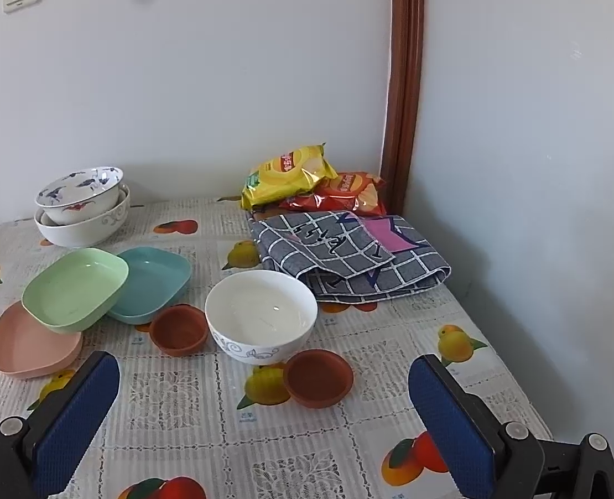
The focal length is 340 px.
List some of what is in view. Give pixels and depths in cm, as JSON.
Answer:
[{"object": "white bowl", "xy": [260, 315], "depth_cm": 39.5}]

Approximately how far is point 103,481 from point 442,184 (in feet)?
2.410

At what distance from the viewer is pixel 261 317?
394 mm

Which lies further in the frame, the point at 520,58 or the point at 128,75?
the point at 128,75

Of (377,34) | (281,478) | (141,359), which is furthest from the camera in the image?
(377,34)

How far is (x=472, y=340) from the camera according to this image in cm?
41.0

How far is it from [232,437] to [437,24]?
777 millimetres

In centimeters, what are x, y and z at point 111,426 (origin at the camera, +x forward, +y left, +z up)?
(26.7, 19.2, -18.0)

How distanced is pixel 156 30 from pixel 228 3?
14.9 cm

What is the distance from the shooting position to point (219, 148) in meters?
0.675

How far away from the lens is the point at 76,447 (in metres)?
0.065

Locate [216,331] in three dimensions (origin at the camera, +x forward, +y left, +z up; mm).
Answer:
(323, 89, -81)

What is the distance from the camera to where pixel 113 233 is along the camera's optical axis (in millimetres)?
532

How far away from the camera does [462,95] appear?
0.555m

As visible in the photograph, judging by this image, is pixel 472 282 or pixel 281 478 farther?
pixel 472 282

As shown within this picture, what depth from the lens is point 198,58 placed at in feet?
1.861

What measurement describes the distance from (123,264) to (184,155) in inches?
13.46

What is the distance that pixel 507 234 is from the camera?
19.99 inches
